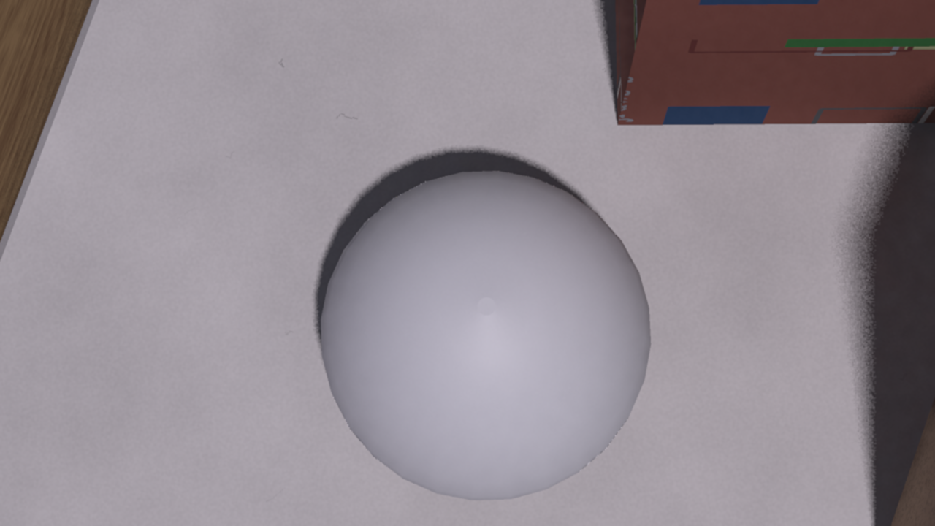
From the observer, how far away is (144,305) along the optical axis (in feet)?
1.774

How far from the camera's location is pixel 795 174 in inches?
21.49

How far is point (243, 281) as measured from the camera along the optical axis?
0.542m

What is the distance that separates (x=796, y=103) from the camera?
529 millimetres

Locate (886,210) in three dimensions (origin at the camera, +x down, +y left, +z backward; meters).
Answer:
(-0.012, -0.091, -0.544)

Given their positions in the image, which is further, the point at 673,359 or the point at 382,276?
the point at 673,359

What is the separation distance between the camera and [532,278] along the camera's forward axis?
47.5 centimetres

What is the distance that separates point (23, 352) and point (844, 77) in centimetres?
18.4

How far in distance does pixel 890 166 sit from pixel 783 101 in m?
0.034

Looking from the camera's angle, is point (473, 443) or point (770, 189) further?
point (770, 189)

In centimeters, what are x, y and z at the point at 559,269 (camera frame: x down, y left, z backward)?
(0.1, -1.8, -47.8)

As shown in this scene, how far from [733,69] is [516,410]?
85 mm

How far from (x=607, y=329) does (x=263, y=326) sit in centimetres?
9.2

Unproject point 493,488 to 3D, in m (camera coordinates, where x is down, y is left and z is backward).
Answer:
(0.044, -0.005, -0.491)

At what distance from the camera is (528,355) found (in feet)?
1.552

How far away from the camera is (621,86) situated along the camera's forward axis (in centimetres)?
53.1

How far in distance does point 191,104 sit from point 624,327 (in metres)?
0.121

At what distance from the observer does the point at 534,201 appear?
1.601 ft

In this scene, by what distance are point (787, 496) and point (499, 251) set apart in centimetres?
9.8

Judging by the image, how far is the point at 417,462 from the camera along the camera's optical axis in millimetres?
487

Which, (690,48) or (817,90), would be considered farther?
(817,90)
